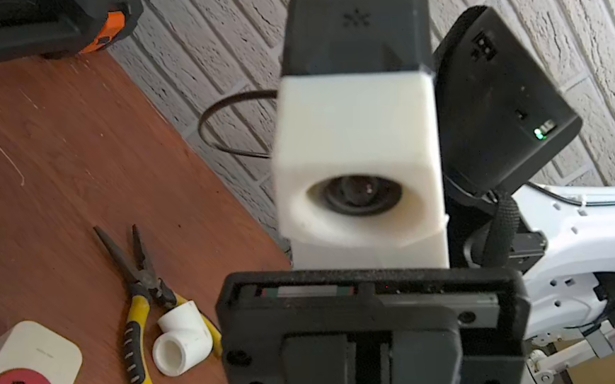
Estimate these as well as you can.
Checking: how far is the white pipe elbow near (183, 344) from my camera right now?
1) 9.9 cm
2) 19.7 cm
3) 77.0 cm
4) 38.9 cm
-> 4)
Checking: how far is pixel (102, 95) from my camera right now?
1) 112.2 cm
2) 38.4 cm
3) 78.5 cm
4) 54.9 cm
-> 4)
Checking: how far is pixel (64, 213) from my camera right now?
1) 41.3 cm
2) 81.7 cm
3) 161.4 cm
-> 1)
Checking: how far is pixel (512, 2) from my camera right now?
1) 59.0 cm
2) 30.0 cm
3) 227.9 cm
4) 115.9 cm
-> 1)
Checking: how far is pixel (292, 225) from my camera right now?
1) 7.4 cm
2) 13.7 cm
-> 2)
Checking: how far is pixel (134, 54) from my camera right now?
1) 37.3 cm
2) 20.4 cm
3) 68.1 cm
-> 3)
